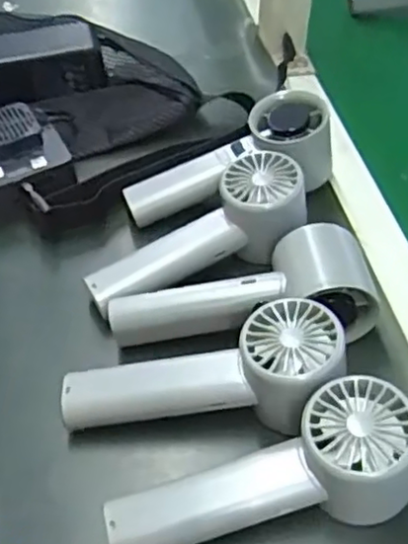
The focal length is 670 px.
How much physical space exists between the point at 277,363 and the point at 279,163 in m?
0.154

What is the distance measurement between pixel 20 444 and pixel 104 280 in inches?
4.36

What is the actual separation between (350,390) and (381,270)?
5.35 inches

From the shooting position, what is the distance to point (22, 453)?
1.258ft

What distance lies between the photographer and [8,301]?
47.3cm

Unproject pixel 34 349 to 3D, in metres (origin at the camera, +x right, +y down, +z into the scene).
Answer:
(-0.111, 0.051, 0.441)

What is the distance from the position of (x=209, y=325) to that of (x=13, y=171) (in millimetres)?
206

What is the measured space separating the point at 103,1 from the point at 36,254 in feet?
1.550

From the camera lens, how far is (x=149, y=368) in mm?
377

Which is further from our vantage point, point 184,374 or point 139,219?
point 139,219

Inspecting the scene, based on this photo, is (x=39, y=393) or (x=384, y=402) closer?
(x=384, y=402)

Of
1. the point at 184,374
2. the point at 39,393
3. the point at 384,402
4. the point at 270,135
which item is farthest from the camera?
the point at 270,135

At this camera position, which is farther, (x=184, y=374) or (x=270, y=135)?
(x=270, y=135)

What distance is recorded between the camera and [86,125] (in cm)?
58.6

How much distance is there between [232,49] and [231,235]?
299mm

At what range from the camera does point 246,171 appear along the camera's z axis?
0.441 m

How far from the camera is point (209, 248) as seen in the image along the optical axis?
43.8cm

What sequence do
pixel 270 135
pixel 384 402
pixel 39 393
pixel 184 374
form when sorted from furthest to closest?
1. pixel 270 135
2. pixel 39 393
3. pixel 184 374
4. pixel 384 402

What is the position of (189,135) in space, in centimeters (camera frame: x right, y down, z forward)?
(-1.2, -11.1, 54.2)

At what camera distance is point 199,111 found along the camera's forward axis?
1.839ft

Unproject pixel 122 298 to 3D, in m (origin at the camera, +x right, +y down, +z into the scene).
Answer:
(-0.049, 0.016, 0.409)

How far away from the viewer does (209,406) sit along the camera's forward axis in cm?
36.9

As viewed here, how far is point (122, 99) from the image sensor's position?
58.4cm
